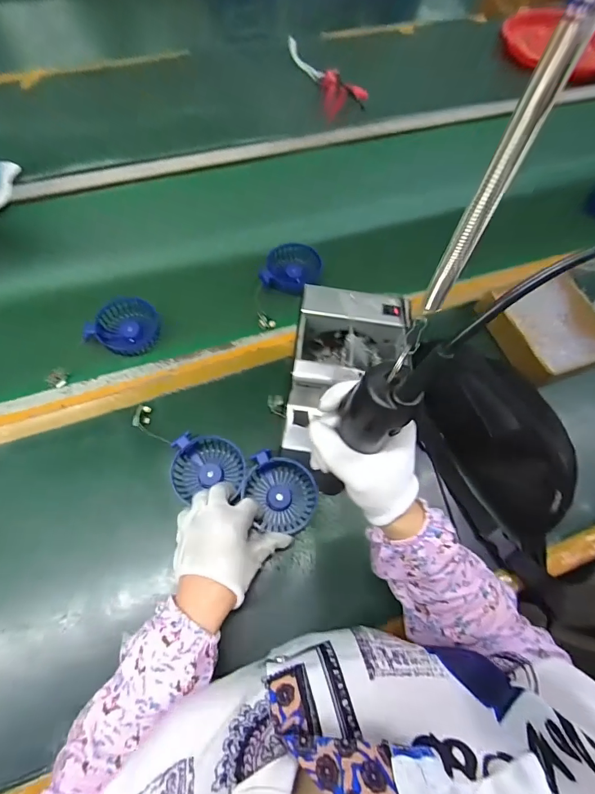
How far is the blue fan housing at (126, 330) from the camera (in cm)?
57.7
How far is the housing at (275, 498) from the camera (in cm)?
47.3
